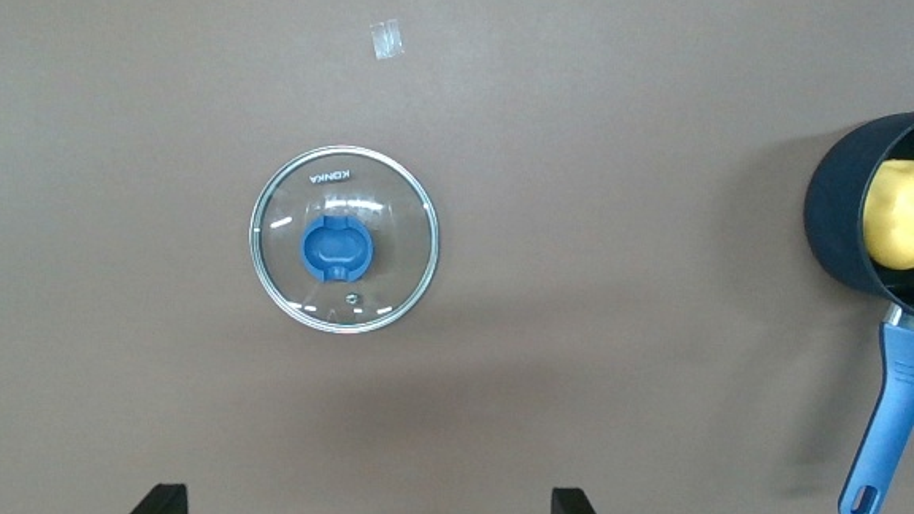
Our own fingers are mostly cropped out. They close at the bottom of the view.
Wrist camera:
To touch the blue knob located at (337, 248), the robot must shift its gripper 5cm left, 5cm up and 36cm forward.
